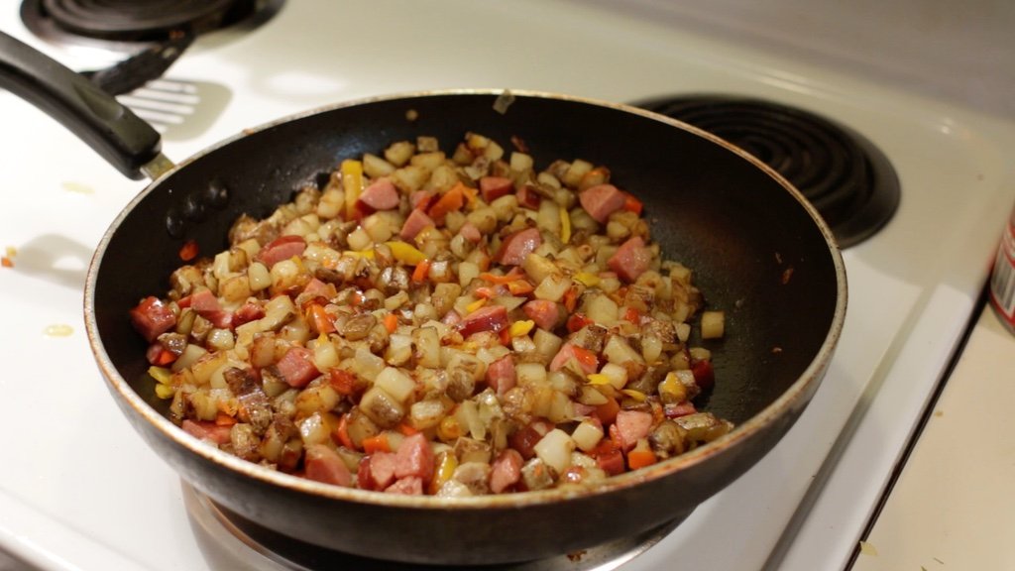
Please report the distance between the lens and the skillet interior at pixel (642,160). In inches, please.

24.0 inches

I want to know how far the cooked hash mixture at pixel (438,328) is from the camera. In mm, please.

535 millimetres

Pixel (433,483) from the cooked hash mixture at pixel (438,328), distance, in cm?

8.6 centimetres

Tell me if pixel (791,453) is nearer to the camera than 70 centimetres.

yes

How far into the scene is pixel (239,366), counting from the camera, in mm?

522 millimetres

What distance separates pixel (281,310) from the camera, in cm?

54.0 centimetres

